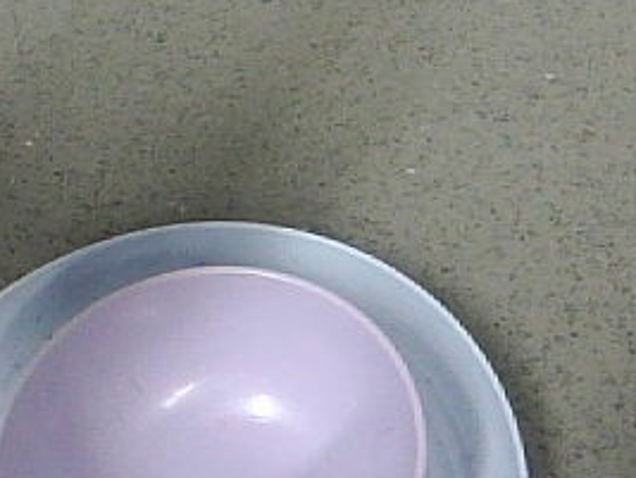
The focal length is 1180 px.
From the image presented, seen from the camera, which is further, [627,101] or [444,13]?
[444,13]

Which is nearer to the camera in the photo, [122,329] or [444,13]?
[122,329]

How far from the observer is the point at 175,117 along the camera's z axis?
20.87 inches

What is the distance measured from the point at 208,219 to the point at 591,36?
0.642 feet

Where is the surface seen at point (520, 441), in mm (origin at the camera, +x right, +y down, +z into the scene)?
(68, 67, 389)

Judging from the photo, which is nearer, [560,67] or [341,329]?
[341,329]

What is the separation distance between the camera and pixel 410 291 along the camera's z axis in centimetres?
43.0

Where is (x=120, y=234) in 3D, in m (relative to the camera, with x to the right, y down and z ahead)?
(-0.081, -0.002, 0.495)

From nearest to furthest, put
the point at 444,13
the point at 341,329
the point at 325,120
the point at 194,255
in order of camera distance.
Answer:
the point at 341,329 < the point at 194,255 < the point at 325,120 < the point at 444,13

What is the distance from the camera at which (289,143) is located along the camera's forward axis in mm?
516

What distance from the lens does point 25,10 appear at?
580 millimetres

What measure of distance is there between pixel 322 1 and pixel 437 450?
0.25 metres

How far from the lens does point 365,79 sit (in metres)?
0.54

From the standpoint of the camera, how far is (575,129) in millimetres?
510

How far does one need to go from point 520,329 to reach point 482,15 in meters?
0.17

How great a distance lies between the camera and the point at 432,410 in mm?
416

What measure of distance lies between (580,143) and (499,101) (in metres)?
0.04

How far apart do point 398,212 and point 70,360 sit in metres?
0.16

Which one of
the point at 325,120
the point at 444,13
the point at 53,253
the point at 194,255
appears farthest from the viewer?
the point at 444,13

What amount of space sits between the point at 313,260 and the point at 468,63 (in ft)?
0.48

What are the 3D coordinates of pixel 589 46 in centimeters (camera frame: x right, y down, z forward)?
(12.4, -8.7, 54.0)

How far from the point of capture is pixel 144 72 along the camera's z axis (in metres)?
0.55

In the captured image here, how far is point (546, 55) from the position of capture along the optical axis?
53.7cm
